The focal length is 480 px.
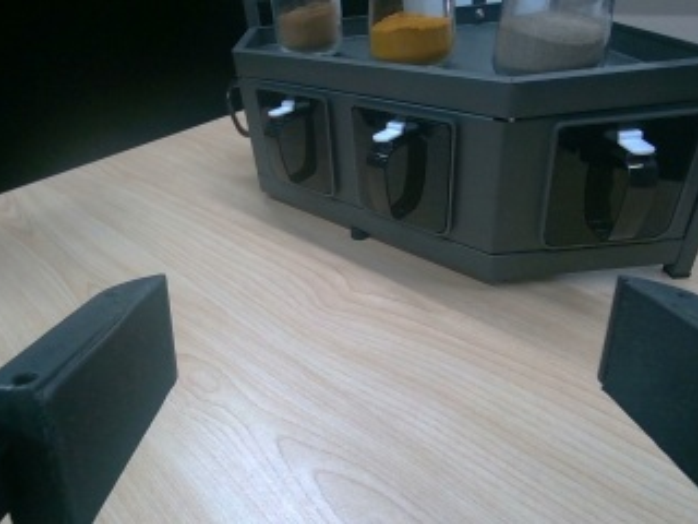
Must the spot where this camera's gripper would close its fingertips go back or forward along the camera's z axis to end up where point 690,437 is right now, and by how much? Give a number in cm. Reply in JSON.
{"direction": "back", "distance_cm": 3.8}

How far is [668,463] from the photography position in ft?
0.796

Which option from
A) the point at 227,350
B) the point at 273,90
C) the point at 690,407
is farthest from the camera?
the point at 273,90

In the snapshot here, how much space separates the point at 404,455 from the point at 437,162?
0.193 metres

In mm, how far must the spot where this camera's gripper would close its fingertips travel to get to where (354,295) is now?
267

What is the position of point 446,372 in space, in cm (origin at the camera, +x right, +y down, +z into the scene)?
(6.2, 7.1, 30.6)

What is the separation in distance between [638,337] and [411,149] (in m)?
0.276

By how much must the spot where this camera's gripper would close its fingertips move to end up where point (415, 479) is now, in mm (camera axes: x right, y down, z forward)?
(27, 107, 134)

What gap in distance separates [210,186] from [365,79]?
0.298m

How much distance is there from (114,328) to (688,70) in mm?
341

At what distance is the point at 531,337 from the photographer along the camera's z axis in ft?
1.067

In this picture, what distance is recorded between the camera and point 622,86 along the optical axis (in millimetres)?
289

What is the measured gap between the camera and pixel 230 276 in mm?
413

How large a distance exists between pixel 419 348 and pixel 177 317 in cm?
18.8

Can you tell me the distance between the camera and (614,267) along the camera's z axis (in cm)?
36.1

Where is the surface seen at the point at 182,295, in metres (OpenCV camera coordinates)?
(-0.139, 0.028, 0.394)

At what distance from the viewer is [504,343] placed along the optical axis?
322 mm

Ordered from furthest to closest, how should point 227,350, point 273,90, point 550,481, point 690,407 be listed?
point 273,90
point 227,350
point 550,481
point 690,407

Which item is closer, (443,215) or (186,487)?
(186,487)

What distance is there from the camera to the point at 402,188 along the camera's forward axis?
364mm

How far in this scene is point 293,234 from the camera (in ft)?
1.530

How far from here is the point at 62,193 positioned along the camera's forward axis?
23.77 inches

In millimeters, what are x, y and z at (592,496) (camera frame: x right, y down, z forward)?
(119, 115, 232)

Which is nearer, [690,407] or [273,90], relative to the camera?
[690,407]

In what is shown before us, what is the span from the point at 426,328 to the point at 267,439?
0.447 feet

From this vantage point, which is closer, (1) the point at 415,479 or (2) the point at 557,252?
(1) the point at 415,479

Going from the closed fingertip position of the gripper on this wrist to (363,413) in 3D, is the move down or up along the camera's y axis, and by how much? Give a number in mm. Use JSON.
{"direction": "down", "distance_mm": 84}
